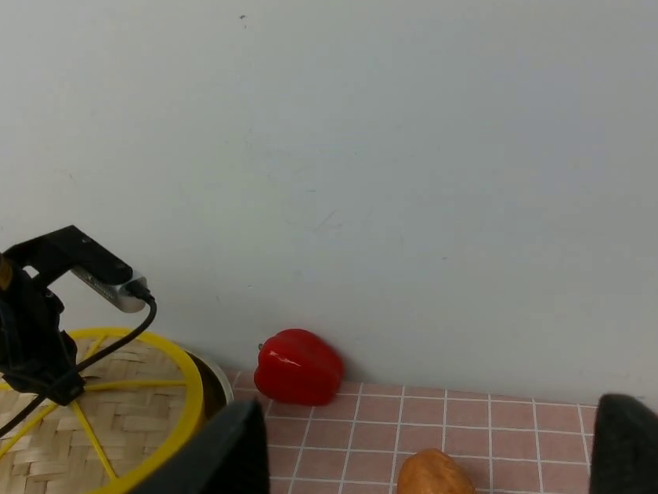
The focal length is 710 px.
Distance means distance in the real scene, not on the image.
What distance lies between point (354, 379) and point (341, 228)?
0.203 metres

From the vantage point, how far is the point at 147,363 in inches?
28.65

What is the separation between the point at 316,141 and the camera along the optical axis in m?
0.674

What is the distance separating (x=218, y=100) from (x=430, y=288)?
0.910ft

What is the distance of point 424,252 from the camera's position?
2.325ft

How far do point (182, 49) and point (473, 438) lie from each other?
0.472 metres

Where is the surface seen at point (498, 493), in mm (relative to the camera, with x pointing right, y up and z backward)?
(161, -235, -659)

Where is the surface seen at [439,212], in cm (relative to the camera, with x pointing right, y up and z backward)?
(10.7, 3.4, -68.0)

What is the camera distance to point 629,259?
2.147ft

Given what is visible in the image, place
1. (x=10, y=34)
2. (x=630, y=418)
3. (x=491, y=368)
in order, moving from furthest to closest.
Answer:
1. (x=491, y=368)
2. (x=10, y=34)
3. (x=630, y=418)

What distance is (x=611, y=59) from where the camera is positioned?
0.564 metres

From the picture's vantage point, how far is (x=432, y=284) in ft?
2.388

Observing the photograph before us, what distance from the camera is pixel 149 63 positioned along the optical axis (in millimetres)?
674

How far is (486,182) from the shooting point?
25.60 inches

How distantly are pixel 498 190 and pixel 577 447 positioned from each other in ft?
0.909

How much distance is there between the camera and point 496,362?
29.99 inches

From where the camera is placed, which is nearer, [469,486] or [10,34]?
[469,486]

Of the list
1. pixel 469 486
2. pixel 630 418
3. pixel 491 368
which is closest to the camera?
pixel 630 418

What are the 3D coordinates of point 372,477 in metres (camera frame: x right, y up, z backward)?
(0.043, -0.227, -0.694)

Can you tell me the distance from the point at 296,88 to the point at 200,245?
8.42 inches

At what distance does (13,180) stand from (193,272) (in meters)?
0.203

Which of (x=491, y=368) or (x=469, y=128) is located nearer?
(x=469, y=128)

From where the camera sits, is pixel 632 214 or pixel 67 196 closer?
pixel 632 214
